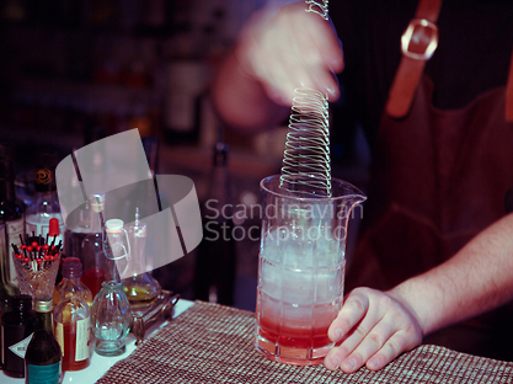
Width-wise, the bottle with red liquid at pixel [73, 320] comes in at 3.7 cm.
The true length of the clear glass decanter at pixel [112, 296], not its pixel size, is 14.9 cm.
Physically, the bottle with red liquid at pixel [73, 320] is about 11.5 cm in length.
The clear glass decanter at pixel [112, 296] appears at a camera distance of 99.6 cm.
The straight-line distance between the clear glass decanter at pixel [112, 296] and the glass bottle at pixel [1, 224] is 16.3 cm.
